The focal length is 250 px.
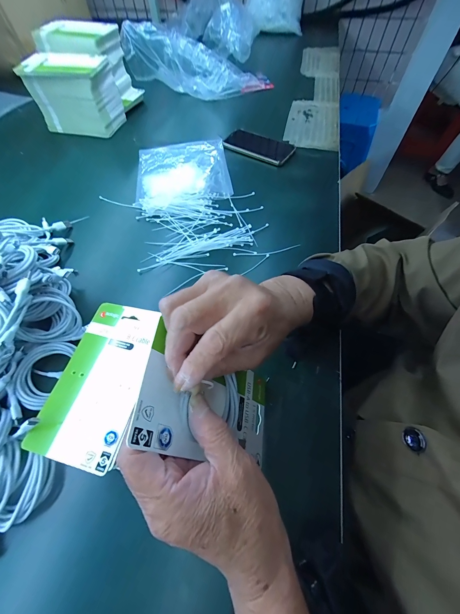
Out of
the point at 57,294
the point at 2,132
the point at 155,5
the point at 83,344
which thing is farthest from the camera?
the point at 155,5

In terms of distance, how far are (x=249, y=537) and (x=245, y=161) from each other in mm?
631

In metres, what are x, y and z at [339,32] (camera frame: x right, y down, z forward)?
(0.438, -1.092, 1.007)

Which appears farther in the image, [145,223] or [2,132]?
[2,132]

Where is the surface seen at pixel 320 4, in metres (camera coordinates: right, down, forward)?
(0.345, -1.154, 0.966)

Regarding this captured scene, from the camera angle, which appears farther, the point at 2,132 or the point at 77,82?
the point at 2,132

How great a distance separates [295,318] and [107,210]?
452mm

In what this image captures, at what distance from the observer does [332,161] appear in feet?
1.81

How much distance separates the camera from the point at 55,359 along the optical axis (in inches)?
13.71

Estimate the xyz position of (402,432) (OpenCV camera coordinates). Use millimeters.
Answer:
(166, 121, 243)

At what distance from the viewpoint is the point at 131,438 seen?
0.16 metres

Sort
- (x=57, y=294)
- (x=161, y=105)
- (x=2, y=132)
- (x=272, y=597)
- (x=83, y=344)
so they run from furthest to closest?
(x=161, y=105) → (x=2, y=132) → (x=57, y=294) → (x=83, y=344) → (x=272, y=597)

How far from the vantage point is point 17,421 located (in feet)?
0.94

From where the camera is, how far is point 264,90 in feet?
2.44

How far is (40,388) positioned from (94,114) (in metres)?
0.63

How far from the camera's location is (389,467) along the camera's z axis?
0.25 m

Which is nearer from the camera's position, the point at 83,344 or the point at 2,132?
the point at 83,344

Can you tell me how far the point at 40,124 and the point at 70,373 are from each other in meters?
0.73

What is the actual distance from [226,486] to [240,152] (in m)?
0.63

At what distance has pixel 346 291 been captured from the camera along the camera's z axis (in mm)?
287

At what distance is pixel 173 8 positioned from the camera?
1.06 m

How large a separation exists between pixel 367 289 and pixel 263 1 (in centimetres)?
123.0

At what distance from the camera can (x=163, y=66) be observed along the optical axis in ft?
2.23
